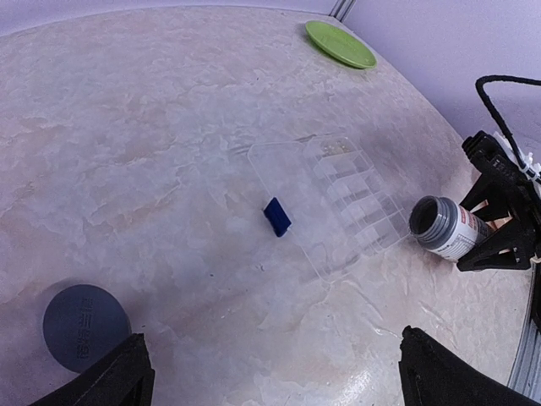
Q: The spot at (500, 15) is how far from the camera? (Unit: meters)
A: 0.410 m
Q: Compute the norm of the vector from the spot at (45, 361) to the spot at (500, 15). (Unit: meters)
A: 0.837 m
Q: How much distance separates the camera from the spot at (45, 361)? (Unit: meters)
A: 0.122 m
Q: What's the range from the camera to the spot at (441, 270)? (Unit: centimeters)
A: 28.5 cm
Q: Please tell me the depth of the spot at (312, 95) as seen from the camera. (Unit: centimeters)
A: 36.6 cm
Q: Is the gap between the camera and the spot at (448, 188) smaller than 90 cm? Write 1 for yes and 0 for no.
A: 1
